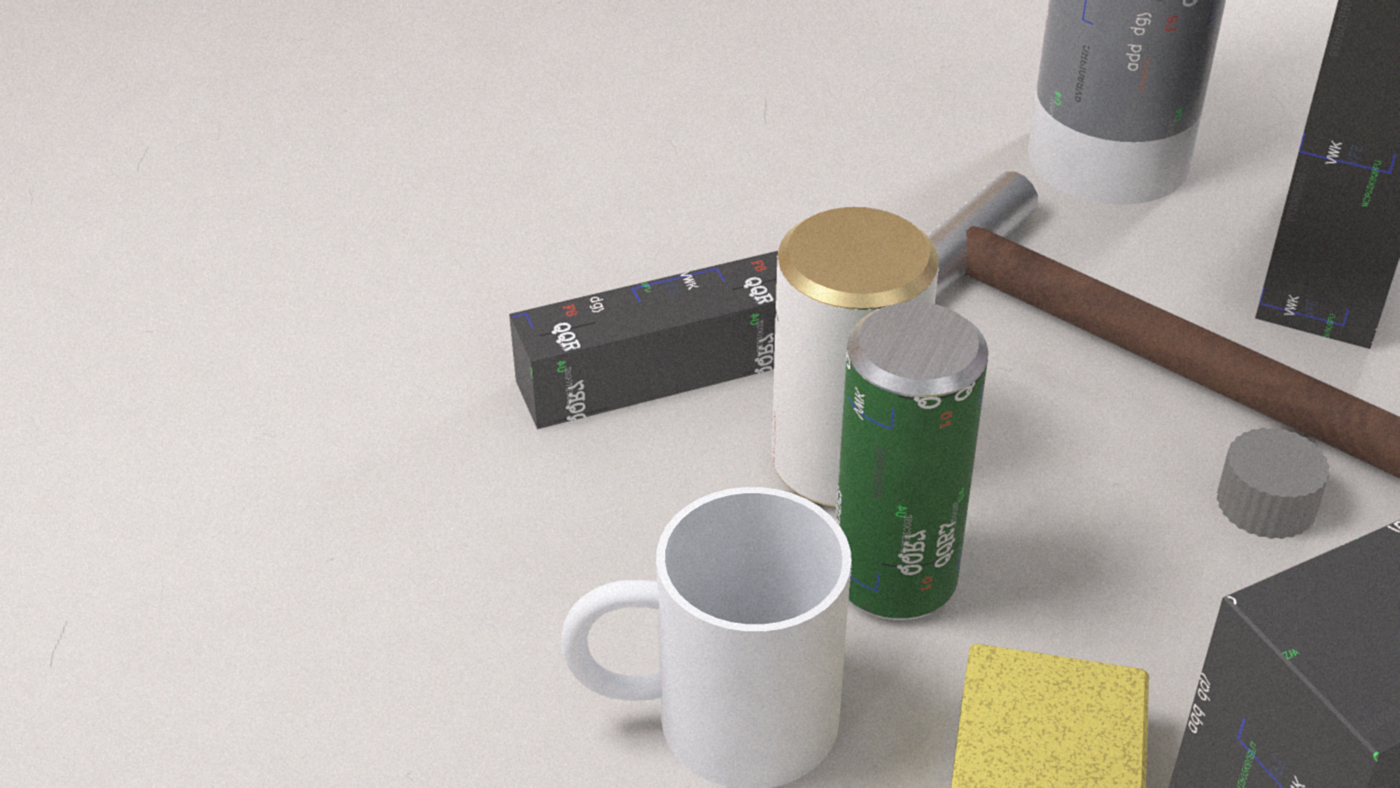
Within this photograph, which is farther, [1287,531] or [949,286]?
[949,286]

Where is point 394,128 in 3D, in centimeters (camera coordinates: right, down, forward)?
(-17.2, -15.0, 102.7)

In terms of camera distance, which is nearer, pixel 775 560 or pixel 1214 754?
pixel 1214 754

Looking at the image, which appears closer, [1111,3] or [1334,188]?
[1334,188]

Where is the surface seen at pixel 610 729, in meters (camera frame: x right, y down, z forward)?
(-0.035, 0.132, 0.717)

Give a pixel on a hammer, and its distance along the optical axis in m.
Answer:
(1152, 327), 0.859 m

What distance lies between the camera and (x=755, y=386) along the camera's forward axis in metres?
0.865

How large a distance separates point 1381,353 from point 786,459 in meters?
0.306

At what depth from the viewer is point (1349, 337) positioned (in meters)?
0.882

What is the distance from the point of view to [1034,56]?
1079mm

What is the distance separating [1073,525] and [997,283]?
156mm

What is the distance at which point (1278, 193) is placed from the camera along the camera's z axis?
976mm

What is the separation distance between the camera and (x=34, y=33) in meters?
1.104

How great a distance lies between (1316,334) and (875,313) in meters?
0.304

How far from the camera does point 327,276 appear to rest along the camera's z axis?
0.928 meters

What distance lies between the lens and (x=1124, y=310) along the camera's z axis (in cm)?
86.7

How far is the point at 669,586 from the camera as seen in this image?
0.648 metres

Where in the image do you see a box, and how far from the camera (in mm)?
(646, 340), 831 mm

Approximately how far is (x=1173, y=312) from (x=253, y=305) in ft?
1.506
